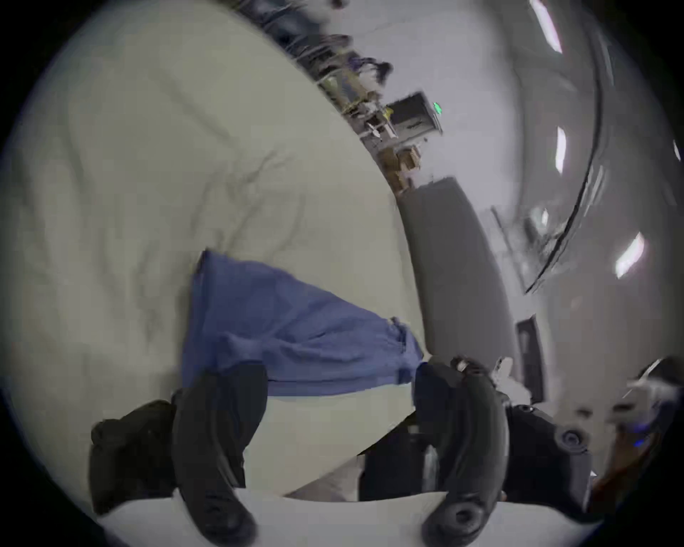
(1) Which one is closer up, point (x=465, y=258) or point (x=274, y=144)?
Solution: Point (x=274, y=144)
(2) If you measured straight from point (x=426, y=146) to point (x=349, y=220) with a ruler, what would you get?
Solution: About 6.9 m
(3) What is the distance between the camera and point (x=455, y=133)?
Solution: About 4.8 m
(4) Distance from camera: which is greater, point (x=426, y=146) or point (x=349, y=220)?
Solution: Point (x=426, y=146)
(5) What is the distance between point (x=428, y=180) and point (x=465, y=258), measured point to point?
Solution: About 7.1 m
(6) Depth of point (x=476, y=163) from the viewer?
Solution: About 5.7 m
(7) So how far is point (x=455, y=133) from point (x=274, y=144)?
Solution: About 7.2 m
